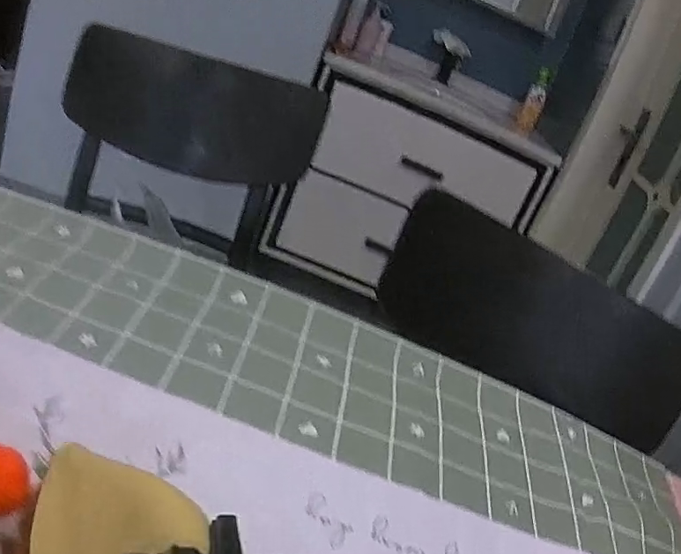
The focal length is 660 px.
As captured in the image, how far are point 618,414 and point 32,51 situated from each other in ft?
6.30

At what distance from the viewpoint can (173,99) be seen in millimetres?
969

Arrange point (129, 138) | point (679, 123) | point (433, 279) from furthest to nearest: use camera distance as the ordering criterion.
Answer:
point (679, 123) > point (129, 138) > point (433, 279)

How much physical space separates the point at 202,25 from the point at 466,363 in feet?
4.73

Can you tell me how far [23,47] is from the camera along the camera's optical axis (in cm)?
183.7

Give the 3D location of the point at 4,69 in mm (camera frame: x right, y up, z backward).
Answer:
(-1694, 1156, -3032)

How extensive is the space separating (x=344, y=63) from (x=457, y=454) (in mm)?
1540

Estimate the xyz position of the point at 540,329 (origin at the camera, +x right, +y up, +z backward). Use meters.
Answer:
(0.226, -0.053, -0.717)

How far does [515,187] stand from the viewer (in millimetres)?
1971

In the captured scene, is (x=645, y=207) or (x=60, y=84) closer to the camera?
(x=645, y=207)

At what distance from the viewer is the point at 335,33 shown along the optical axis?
189.6 centimetres

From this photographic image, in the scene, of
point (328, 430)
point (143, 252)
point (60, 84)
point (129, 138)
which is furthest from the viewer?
point (60, 84)

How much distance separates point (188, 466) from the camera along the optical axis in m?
0.42

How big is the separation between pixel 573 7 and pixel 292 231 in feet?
4.36

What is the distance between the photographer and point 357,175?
2013 millimetres

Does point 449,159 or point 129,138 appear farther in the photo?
point 449,159

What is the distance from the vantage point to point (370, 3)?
215.9 cm

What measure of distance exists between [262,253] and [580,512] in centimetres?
169.1

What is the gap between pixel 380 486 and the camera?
0.48m

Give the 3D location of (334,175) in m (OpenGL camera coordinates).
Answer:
(-0.014, 0.310, -2.018)

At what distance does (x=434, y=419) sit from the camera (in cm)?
57.7

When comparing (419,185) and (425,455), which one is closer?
(425,455)

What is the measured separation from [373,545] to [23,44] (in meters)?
1.97
